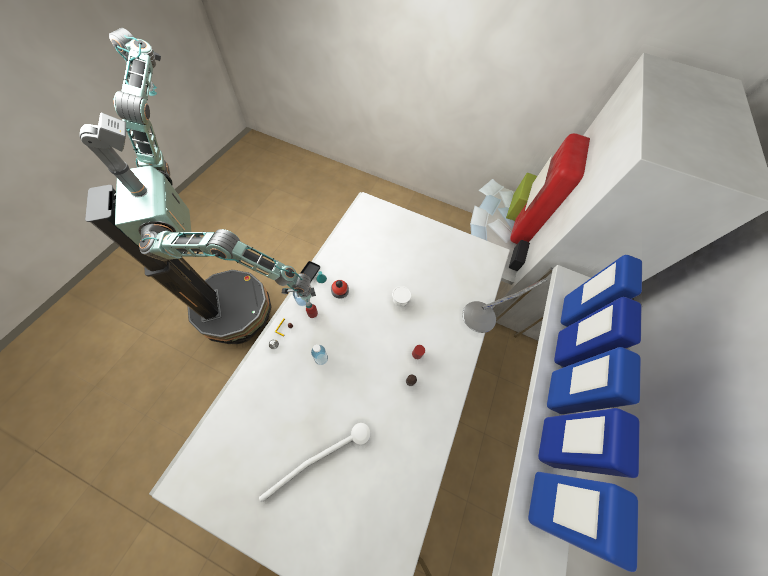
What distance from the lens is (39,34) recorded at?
1791 mm

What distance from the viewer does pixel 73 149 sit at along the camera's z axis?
215.6cm

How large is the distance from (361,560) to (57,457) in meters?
2.18

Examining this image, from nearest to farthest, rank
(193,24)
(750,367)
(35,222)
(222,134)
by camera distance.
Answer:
(750,367), (35,222), (193,24), (222,134)

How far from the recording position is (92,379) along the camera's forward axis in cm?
213.3

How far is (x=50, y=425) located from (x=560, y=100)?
415.4 centimetres

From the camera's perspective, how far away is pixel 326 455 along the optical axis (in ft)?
4.19

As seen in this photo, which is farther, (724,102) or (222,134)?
(222,134)

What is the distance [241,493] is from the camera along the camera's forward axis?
119.3 centimetres

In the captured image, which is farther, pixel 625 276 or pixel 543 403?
pixel 543 403

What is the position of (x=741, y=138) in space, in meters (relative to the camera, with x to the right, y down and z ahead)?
(1.548, -0.647, 1.267)

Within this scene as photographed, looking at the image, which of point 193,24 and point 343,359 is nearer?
point 343,359

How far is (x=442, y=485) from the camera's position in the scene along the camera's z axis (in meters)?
1.99

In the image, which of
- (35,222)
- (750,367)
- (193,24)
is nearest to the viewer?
(750,367)

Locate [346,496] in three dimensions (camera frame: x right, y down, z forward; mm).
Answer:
(-156, 865, 1214)

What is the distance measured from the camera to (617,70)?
71.16 inches

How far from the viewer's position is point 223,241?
3.608 ft

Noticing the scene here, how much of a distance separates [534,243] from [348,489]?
185.9 cm

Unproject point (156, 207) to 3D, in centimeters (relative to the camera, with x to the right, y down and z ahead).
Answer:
(-97.7, -34.6, 125.6)

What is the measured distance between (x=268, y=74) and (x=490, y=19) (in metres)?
2.09

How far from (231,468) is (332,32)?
9.808 ft

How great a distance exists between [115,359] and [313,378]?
73.27 inches

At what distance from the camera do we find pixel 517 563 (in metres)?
1.05
